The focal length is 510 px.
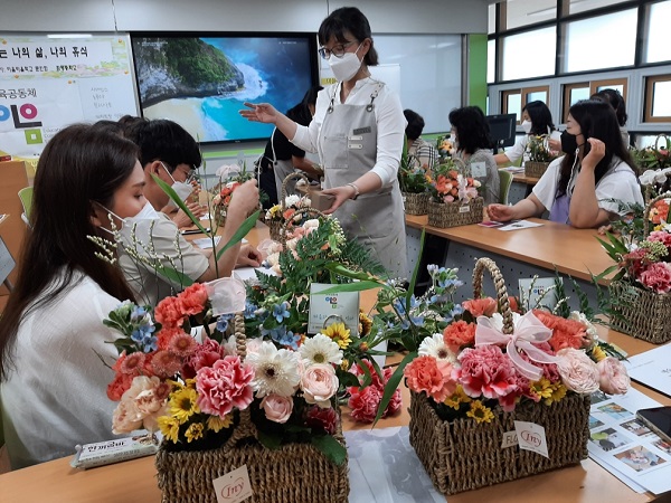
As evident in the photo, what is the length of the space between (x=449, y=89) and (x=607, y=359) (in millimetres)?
6706

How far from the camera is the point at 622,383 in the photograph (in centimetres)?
99

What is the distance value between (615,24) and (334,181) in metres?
5.37

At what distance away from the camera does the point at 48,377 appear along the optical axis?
1157 mm

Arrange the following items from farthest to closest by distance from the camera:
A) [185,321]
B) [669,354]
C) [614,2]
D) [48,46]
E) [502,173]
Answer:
[614,2] > [48,46] > [502,173] > [669,354] > [185,321]

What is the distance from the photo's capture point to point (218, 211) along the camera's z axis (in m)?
3.05

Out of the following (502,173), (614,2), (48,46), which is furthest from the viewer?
(614,2)

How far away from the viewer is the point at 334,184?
109 inches

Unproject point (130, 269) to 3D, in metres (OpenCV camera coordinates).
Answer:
(-0.63, 0.06, 1.58)

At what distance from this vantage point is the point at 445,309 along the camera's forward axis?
1073 millimetres

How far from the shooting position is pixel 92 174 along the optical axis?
1.30m

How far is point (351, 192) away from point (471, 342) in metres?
1.41

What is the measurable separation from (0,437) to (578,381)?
1342 millimetres

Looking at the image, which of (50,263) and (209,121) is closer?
(50,263)

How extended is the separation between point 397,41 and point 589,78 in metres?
2.47

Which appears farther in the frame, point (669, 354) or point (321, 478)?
point (669, 354)

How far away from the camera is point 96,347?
1158 mm

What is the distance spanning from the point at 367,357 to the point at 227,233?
2.62 feet

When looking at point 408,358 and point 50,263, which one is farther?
point 50,263

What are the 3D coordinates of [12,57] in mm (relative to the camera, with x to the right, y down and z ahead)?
(-3103, -1866, 4930)

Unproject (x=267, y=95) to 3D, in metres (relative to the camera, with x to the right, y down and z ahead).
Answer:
(-0.80, -1.85, 6.09)

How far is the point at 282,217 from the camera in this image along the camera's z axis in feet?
9.04

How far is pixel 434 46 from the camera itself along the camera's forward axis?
693cm
